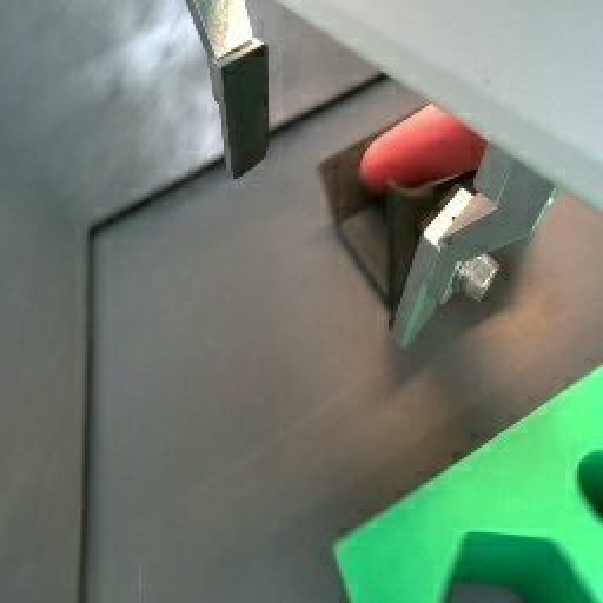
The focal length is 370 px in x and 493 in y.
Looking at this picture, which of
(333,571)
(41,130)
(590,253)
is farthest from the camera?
(41,130)

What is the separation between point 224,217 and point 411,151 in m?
0.18

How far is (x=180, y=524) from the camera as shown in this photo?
0.20m

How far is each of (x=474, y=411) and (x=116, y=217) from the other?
1.142 ft

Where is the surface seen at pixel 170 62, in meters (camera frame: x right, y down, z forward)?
(-0.128, -0.187, 0.378)

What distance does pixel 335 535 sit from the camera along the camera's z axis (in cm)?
18.1

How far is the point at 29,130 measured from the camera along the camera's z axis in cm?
35.7

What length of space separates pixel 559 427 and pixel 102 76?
1.399 feet

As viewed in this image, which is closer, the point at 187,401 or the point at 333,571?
the point at 333,571

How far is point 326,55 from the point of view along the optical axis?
1.316ft

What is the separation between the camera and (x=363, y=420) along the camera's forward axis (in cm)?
21.0

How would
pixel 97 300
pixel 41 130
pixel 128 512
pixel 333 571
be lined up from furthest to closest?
1. pixel 41 130
2. pixel 97 300
3. pixel 128 512
4. pixel 333 571

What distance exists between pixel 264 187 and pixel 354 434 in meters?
0.21

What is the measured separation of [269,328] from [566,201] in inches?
8.91

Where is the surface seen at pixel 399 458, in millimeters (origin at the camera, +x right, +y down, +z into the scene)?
(55, 61, 195)

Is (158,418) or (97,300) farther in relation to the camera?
(97,300)

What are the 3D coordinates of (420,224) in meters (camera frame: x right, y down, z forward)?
(0.072, -0.034, 0.211)

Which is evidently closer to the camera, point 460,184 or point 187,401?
point 460,184

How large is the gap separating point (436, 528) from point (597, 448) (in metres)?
0.06

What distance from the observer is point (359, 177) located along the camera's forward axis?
0.961 feet

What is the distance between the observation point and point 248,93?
0.15 meters

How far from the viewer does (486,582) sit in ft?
0.51

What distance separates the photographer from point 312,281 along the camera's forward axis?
0.904ft
